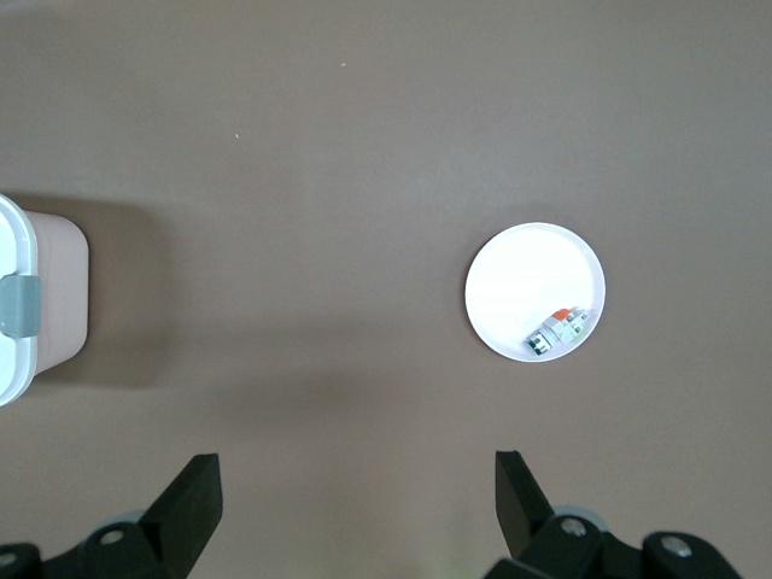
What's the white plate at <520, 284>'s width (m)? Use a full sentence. The span of the white plate at <520, 284> from edge to edge is 0.185m.
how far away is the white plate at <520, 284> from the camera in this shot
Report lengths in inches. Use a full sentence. The white plate at <520, 284> appears at a camera distance of 24.7in.
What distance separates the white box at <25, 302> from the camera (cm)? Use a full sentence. The white box at <25, 302> sits 48.2cm from the camera.
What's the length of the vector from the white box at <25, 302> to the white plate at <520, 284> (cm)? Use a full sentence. The white plate at <520, 284> lies at a distance from the white box at <25, 302> of about 57.4cm.
